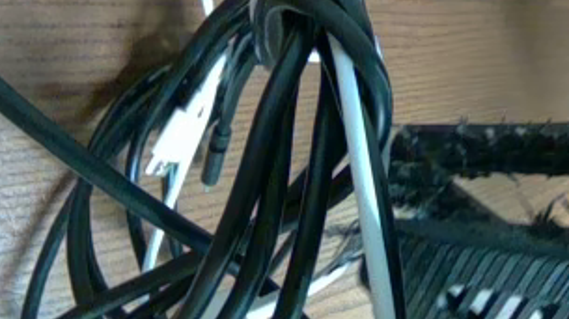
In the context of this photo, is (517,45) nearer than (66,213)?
No

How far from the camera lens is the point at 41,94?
20.2 centimetres

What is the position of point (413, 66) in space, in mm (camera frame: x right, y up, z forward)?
(69, 50, 317)

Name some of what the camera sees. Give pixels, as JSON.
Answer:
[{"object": "thin white cord", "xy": [364, 191]}, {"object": "thin black cord", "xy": [249, 181]}]

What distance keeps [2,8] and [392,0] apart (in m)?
0.17

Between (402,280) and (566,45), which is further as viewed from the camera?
(566,45)

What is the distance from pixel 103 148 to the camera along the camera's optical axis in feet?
0.67

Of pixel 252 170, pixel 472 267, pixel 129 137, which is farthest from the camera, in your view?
pixel 129 137

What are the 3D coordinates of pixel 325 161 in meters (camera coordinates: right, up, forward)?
(0.008, 0.000, 0.107)

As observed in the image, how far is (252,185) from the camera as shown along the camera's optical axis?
115 millimetres

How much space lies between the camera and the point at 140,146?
20.5cm

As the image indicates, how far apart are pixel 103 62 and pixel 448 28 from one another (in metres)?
0.19

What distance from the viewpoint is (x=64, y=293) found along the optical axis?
227mm

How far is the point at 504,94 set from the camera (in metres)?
0.39

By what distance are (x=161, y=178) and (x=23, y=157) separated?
0.144 feet

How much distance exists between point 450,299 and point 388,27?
0.715ft

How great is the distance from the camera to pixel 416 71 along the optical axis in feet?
1.05

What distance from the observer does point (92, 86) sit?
8.31 inches
